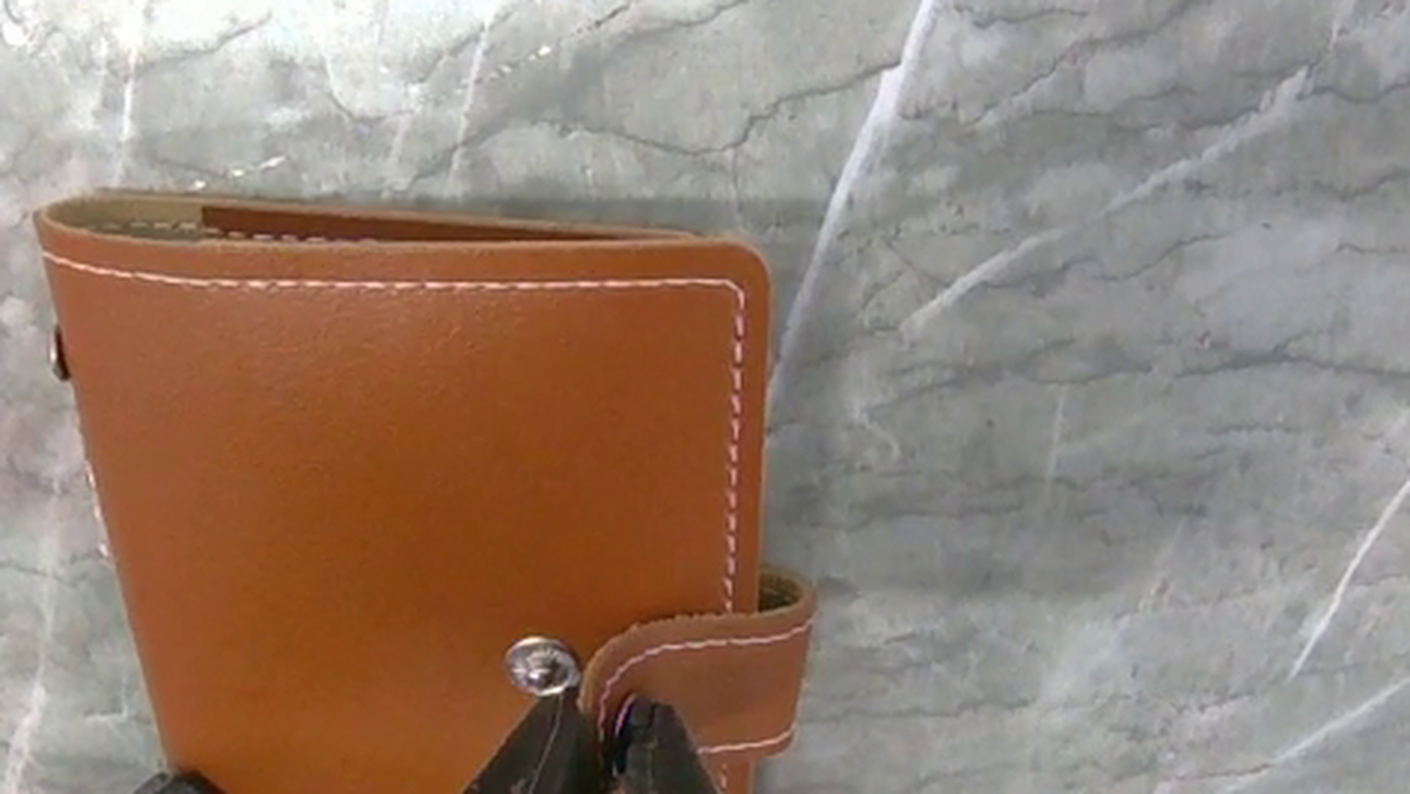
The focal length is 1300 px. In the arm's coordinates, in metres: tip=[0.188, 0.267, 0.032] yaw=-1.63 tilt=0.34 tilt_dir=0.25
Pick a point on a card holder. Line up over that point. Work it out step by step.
Card holder: pixel (423, 405)
Spot straight below the gripper: (631, 609)
Offset right in the image ≈ -0.019 m
Offset up in the image ≈ 0.036 m
Image right, in the arm's axes = (cos(yaw), sin(yaw)) = (cos(-1.63), sin(-1.63)) = (-0.059, -0.998)
Image up, in the arm's axes = (-sin(yaw), cos(yaw)) = (0.998, -0.059)
Move = offset right × image right + offset up × image up = -0.019 × (-0.059, -0.998) + 0.036 × (0.998, -0.059) = (0.037, 0.017) m
New position = tip + move = (0.188, 0.267) + (0.037, 0.017) = (0.225, 0.284) m
Length of the move = √(0.037² + 0.017²) = 0.041 m
Lined up to begin with (within 0.02 m)? 0.041 ≥ 0.02, so no
